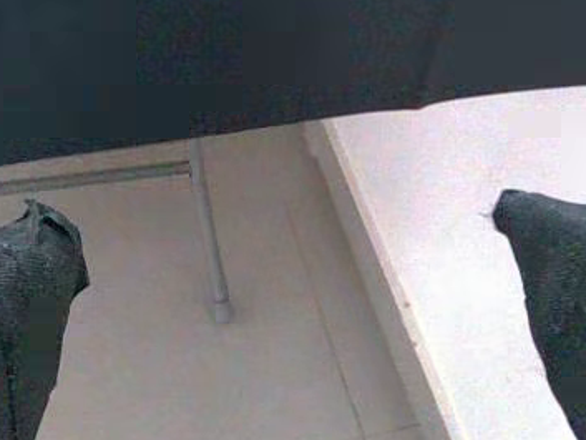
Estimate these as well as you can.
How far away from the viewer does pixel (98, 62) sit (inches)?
Close to 12.3in.
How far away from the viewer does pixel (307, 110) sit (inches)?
Close to 14.4in.
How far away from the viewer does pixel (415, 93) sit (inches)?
Close to 14.8in.
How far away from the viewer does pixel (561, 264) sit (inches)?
Close to 3.6in.
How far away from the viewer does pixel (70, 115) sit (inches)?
Close to 13.0in.
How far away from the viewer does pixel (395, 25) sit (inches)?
Close to 13.3in.
